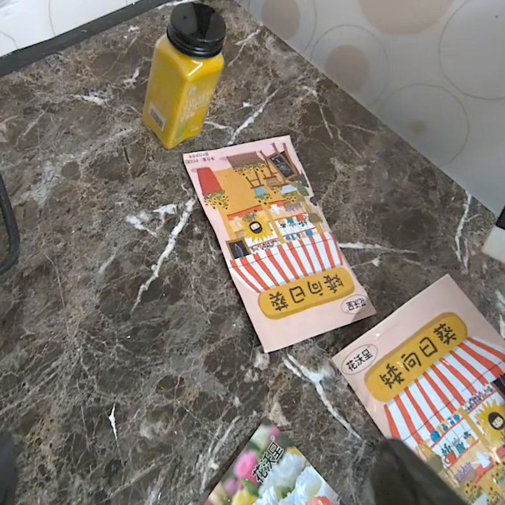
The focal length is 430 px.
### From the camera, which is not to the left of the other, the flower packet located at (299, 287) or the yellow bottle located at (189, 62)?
the flower packet

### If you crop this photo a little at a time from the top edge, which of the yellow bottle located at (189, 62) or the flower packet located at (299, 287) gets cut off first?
the yellow bottle

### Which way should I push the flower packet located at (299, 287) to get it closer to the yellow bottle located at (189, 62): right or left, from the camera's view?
left

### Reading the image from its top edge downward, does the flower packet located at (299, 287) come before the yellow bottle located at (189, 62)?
no

